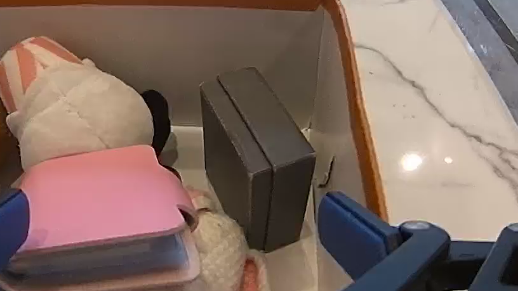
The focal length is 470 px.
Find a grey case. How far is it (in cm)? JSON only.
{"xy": [259, 160], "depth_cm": 21.1}
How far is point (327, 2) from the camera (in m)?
0.258
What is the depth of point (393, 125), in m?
0.330
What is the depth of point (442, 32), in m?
0.423
